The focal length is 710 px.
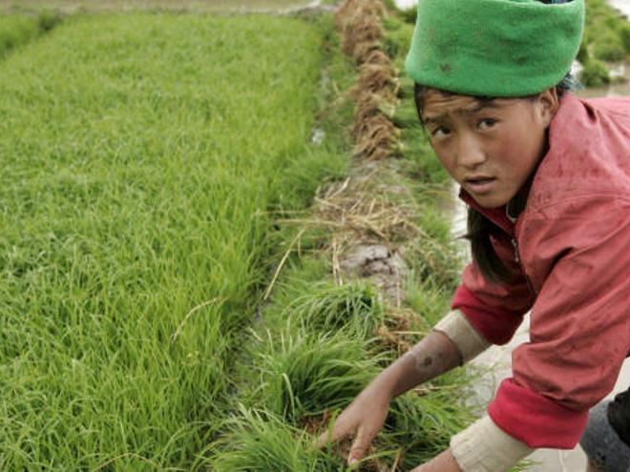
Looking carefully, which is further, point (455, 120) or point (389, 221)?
point (389, 221)

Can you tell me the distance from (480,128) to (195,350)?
1347 mm

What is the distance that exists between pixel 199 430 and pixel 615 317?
137 centimetres

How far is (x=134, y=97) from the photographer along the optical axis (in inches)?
183

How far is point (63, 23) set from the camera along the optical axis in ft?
25.4

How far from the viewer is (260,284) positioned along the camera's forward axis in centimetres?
292

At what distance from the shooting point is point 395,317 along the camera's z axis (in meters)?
2.37

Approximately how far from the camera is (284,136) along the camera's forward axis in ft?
13.2

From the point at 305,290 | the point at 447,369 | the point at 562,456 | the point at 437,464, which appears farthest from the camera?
the point at 305,290

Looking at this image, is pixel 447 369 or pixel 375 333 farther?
pixel 375 333

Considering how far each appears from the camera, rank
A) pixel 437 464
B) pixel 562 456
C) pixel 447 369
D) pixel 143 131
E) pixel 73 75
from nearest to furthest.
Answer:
pixel 437 464 → pixel 447 369 → pixel 562 456 → pixel 143 131 → pixel 73 75

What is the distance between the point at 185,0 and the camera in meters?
9.69

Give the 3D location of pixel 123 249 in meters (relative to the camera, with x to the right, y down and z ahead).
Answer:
(-0.72, 0.05, 2.72)

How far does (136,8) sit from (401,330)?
7636 millimetres

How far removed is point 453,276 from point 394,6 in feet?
19.4

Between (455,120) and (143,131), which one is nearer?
(455,120)

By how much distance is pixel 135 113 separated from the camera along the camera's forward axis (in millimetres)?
4334

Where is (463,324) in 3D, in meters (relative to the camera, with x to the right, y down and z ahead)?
(0.36, 0.21, 1.69)

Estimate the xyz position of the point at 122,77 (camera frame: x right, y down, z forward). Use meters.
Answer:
(-1.36, -1.13, 5.14)

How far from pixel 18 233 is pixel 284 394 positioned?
1.47 m

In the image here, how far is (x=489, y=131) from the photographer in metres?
1.19

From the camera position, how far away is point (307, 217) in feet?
11.0

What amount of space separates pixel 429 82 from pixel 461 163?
0.15 meters
